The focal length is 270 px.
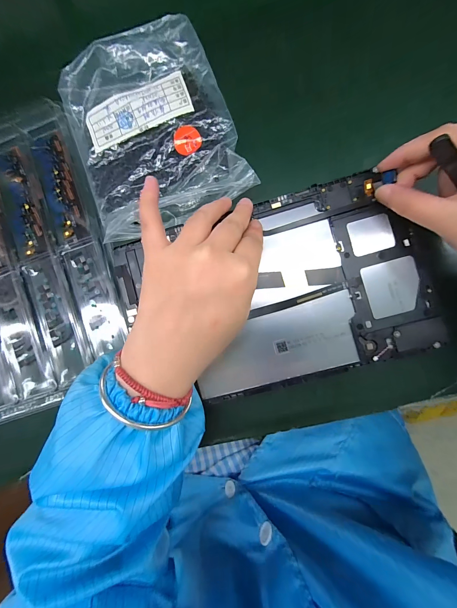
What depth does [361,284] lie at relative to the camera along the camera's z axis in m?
0.212

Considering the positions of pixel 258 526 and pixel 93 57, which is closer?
pixel 93 57

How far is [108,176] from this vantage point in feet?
0.834

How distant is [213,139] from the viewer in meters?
0.245

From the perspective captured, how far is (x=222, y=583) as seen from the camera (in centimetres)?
23.9

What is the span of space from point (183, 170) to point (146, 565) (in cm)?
33.1

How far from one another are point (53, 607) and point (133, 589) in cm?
5.1

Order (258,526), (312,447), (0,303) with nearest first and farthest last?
1. (0,303)
2. (258,526)
3. (312,447)

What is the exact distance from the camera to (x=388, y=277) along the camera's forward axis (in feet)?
0.690

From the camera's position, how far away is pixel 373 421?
388 millimetres

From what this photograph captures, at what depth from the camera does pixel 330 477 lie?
1.174 ft

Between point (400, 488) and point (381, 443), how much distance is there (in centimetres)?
5.4

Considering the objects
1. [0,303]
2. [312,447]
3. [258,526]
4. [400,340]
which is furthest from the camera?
[312,447]

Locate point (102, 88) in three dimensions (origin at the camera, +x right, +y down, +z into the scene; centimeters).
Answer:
(-11.6, -19.8, 24.8)

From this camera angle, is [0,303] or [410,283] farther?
[0,303]

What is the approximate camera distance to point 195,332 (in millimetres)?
157

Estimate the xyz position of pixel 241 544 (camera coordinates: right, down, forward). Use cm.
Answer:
(1.3, 25.1, 27.7)

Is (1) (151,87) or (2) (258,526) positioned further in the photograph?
(2) (258,526)

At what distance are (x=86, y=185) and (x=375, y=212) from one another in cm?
25.6

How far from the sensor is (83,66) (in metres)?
0.240

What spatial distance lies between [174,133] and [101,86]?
8.2 cm

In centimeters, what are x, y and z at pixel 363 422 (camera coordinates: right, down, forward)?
(19.5, 17.2, 38.5)

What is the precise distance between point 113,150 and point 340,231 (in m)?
0.216
